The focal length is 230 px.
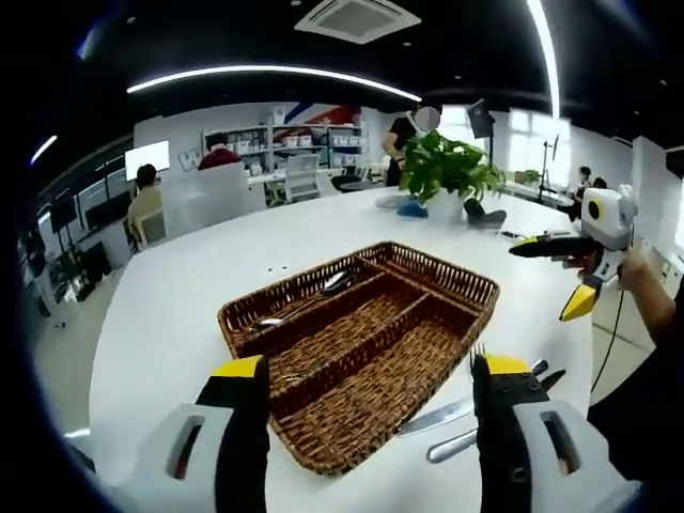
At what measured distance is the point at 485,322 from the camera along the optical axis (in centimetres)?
28.2

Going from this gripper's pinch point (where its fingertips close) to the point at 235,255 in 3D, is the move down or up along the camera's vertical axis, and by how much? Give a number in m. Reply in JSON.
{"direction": "up", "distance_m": 0.069}

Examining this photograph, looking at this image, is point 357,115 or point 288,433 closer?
point 288,433

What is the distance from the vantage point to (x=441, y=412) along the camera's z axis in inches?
7.42

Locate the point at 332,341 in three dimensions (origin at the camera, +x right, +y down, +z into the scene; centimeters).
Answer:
(-4.0, 10.1, 27.7)

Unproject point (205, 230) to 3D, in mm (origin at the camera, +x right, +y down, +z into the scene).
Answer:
(-637, -132, 742)

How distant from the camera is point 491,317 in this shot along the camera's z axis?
0.31 m

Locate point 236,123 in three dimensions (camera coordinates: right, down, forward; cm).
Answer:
(-240.9, -264.5, 317.2)

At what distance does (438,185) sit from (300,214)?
0.52 metres

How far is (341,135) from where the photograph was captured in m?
4.47

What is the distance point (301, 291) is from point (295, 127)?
180.16 inches

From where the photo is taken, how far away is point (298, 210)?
0.91 meters

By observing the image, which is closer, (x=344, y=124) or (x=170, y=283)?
(x=170, y=283)

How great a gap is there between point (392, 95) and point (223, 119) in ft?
12.07

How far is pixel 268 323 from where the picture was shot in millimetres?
267

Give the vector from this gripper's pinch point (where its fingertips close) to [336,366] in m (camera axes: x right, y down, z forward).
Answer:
(-0.025, 0.052, 0.083)

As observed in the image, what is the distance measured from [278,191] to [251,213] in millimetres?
1866

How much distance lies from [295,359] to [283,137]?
4.58 metres

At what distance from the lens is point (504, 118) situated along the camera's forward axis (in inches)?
130.81

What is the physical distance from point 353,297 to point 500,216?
592mm

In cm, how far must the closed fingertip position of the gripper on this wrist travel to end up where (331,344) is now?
16.1

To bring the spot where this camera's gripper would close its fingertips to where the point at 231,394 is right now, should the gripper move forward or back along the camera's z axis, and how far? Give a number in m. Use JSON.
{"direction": "back", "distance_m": 0.056}

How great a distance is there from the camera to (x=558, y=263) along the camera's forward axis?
1.548ft

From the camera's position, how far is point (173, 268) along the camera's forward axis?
18.03 inches

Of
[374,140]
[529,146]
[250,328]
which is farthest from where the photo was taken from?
[374,140]

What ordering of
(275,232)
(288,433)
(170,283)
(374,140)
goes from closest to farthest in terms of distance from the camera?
(288,433)
(170,283)
(275,232)
(374,140)
